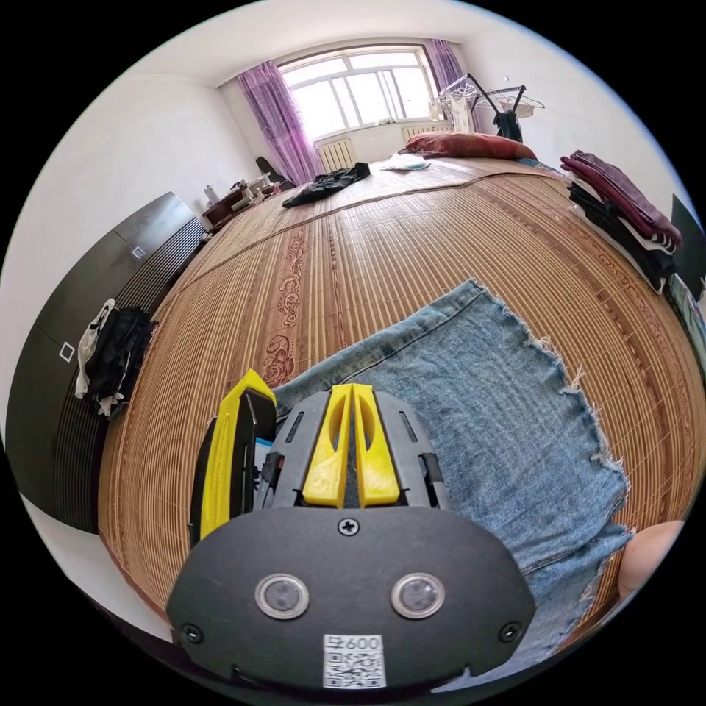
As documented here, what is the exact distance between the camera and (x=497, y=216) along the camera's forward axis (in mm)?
355

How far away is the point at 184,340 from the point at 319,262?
1.397 ft

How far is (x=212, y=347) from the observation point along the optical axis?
392 mm

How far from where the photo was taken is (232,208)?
1438mm

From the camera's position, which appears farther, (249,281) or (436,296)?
(249,281)

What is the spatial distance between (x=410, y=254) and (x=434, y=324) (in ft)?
0.600

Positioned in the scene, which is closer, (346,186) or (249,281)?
(249,281)

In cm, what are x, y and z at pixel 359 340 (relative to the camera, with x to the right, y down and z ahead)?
(1.0, -2.8, 28.5)

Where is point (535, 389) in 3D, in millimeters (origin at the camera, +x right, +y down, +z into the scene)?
(205, 32, 177)

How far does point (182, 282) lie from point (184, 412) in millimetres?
881

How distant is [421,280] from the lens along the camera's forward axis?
31.2 centimetres

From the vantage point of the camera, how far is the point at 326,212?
1.850ft

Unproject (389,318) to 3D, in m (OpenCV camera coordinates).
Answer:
(0.053, -0.060, 0.291)

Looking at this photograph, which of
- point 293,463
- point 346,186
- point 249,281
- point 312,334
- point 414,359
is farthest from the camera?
point 346,186

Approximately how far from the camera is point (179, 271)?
1104 mm

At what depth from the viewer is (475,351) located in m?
0.224

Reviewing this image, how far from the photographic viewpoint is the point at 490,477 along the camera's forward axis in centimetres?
15.2

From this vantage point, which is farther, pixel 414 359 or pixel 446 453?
pixel 414 359

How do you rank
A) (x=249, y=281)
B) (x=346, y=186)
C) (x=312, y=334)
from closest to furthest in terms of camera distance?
(x=312, y=334) → (x=249, y=281) → (x=346, y=186)

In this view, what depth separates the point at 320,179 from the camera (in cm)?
98.3

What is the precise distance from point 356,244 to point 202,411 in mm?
460

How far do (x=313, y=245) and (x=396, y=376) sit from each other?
0.421 m

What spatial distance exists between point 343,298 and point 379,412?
11.59 inches
